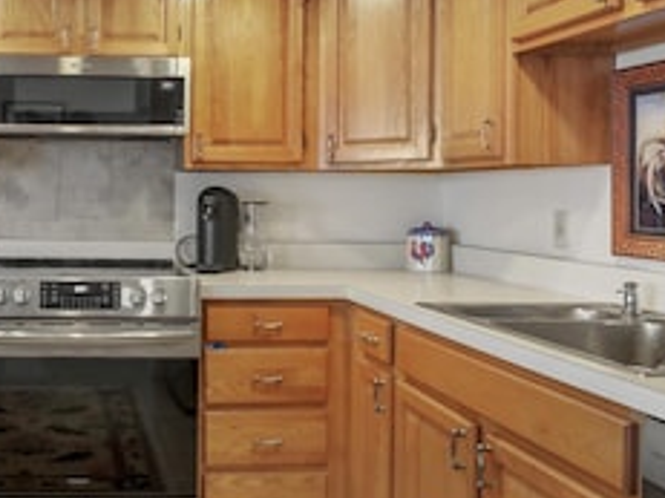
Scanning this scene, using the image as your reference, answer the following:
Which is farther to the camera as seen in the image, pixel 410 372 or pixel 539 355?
pixel 410 372

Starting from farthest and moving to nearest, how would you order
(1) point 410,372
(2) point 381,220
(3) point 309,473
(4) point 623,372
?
(2) point 381,220 > (3) point 309,473 > (1) point 410,372 > (4) point 623,372

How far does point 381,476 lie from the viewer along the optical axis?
2463mm

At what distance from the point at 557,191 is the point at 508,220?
262mm

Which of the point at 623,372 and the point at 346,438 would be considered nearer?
the point at 623,372

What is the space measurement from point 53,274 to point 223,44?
3.50ft

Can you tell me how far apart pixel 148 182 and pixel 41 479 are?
1212 mm

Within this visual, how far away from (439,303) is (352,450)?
2.15 feet

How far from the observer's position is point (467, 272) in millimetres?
3173

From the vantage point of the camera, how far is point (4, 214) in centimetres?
289

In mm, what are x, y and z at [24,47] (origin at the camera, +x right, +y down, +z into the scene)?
(-1089, -723, 2604)

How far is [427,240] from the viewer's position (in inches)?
126

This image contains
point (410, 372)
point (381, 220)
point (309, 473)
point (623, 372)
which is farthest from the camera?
point (381, 220)

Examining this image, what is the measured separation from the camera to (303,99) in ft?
9.74

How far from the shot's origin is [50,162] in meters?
2.93

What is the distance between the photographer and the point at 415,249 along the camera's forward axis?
322 centimetres

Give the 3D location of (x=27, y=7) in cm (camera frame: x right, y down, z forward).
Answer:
(-108, -87, 260)

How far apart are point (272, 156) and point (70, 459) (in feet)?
4.21

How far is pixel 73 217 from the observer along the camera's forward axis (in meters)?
2.97

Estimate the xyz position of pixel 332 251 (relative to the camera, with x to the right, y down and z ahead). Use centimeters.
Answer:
(-3, 1, 331)

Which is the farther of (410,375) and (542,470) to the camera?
(410,375)

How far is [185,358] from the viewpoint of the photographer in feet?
8.22

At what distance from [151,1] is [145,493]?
1.70 m
